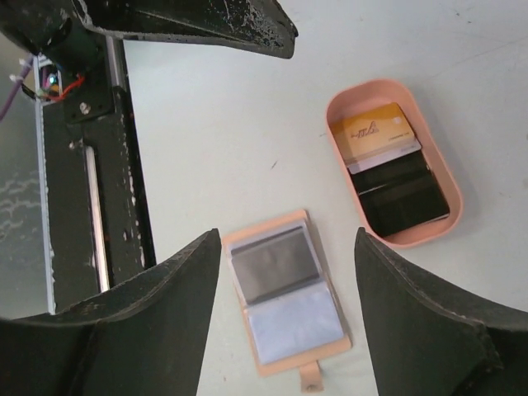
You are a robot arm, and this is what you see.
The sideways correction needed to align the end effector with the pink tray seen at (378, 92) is 11 centimetres right.
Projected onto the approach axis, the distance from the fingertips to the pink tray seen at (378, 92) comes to 28 centimetres.
